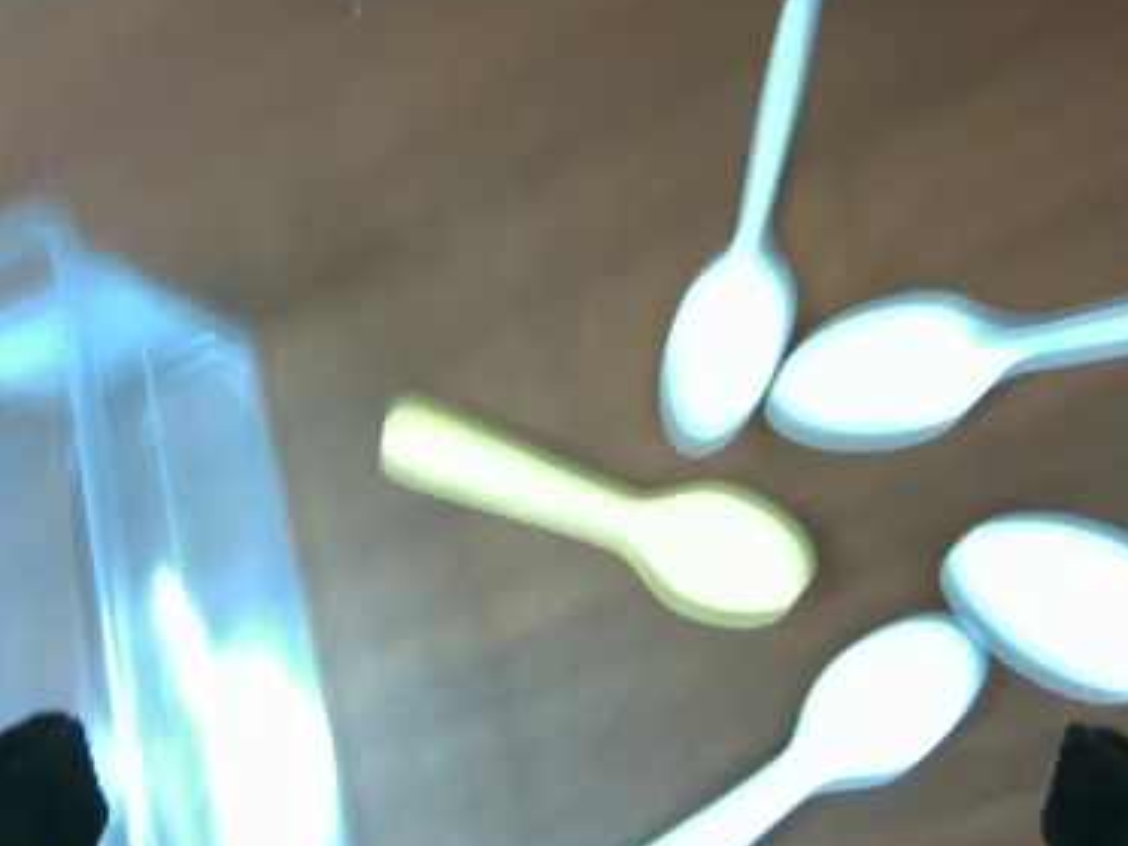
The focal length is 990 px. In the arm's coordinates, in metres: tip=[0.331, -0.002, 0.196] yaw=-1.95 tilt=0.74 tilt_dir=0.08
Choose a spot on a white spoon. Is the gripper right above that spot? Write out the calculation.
White spoon: at (893, 695)
Spot straight below the gripper: (843, 680)
Gap right in the picture ≈ 0.013 m
Gap up in the picture ≈ -0.003 m
Picture right, in the arm's axes = (cos(yaw), sin(yaw)) = (cos(-1.95), sin(-1.95)) = (-0.370, -0.929)
Picture up, in the arm's axes = (-sin(yaw), cos(yaw)) = (0.929, -0.370)
Move = gap right × picture right + gap up × picture up = 0.013 × (-0.370, -0.929) + (-0.003) × (0.929, -0.370) = (-0.008, -0.011) m
Target = tip + move = (0.331, -0.002) + (-0.008, -0.011) = (0.323, -0.013) m
Distance to move = √((-0.008)² + (-0.011)²) = 0.014 m
Lined up (within 0.02 m)? 0.014 < 0.02, so yes
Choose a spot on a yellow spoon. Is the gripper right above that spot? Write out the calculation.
Yellow spoon: at (717, 547)
Spot straight below the gripper: (843, 680)
Gap right in the picture ≈ -0.036 m
Gap up in the picture ≈ 0.038 m
Picture right, in the arm's axes = (cos(yaw), sin(yaw)) = (cos(-1.95), sin(-1.95)) = (-0.370, -0.929)
Picture up, in the arm's axes = (-sin(yaw), cos(yaw)) = (0.929, -0.370)
Move = gap right × picture right + gap up × picture up = -0.036 × (-0.370, -0.929) + 0.038 × (0.929, -0.370) = (0.049, 0.019) m
Target = tip + move = (0.331, -0.002) + (0.049, 0.019) = (0.380, 0.017) m
Distance to move = √(0.049² + 0.019²) = 0.053 m
Lined up (within 0.02 m)? 0.053 ≥ 0.02, so no
